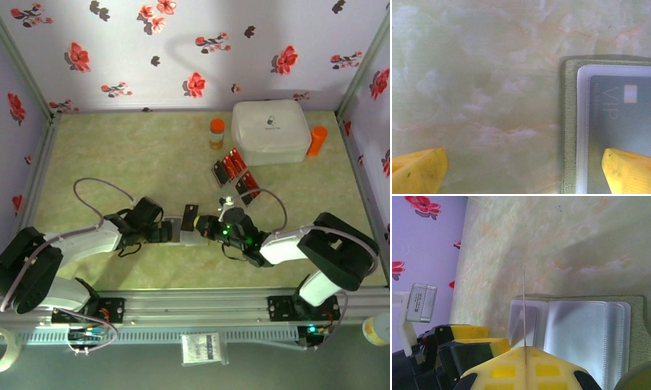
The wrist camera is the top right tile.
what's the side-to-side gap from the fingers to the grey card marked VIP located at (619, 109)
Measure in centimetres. The left/right gap between the gripper fingers and the grey card marked VIP located at (619, 109) measures 5.9 centimetres to the right.
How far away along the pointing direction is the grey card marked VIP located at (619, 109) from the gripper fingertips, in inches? Measured along the approach axis, the fingertips are short of the grey card marked VIP located at (619, 109) by 0.5 inches.
